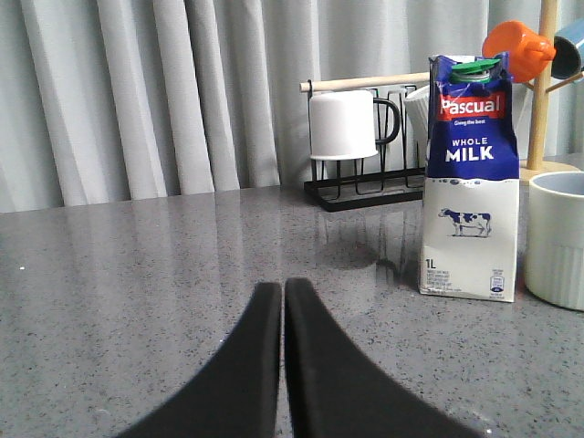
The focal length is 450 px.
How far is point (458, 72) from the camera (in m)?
0.347
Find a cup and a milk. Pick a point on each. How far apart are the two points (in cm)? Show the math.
Cup: pixel (557, 240), depth ≈ 35.6 cm
Milk: pixel (470, 182), depth ≈ 35.6 cm
Offset in the image plane ≈ 8.2 cm
Depth offset = 35.6 - 35.6 = 0.0 cm
Straight-line distance = sqrt(offset in the image plane^2 + depth offset^2) = sqrt(8.2^2 + 0.0^2) = 8.2 cm
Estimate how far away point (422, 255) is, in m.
0.391
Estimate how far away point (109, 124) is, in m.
0.748
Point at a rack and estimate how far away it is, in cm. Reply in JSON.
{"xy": [366, 188], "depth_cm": 71.0}
